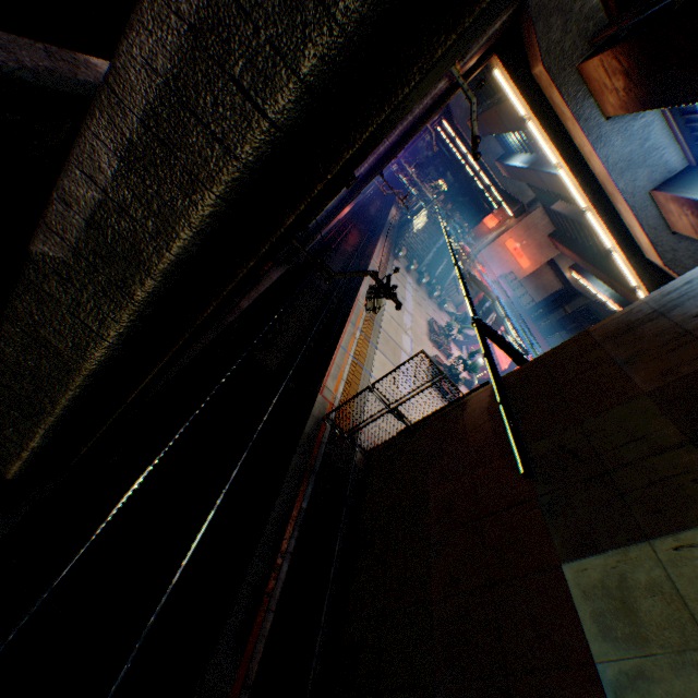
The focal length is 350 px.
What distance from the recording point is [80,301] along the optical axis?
397 centimetres

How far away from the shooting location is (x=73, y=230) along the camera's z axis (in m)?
3.54

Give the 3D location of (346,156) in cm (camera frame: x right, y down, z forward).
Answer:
(-3, -194, 351)

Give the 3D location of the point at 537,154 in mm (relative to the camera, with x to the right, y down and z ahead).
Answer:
(15641, -16185, 29016)

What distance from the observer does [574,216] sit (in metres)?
33.9

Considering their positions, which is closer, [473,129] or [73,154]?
[73,154]

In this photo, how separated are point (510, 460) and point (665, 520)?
11.1 ft

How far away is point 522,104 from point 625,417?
1312 centimetres

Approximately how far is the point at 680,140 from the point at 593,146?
2.60 meters

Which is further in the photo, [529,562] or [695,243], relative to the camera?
[695,243]

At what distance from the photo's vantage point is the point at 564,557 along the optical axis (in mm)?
6676

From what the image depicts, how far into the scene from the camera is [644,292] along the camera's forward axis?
1695 cm

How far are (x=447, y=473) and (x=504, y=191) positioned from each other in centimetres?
4351

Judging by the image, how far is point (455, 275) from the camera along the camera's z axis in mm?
47625

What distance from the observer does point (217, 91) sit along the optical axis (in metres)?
2.73

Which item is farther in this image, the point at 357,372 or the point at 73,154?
the point at 357,372

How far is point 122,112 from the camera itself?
2.92 m

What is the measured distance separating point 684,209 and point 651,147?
8.72ft

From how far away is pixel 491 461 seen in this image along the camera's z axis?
31.4ft

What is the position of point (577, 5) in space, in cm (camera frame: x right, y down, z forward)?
(744, -1116, 1136)

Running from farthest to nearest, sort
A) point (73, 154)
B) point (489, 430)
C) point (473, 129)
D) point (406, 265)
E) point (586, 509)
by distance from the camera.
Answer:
point (406, 265)
point (489, 430)
point (586, 509)
point (473, 129)
point (73, 154)

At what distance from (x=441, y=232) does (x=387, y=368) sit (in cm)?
3287

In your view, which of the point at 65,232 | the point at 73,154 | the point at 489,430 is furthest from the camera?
the point at 489,430
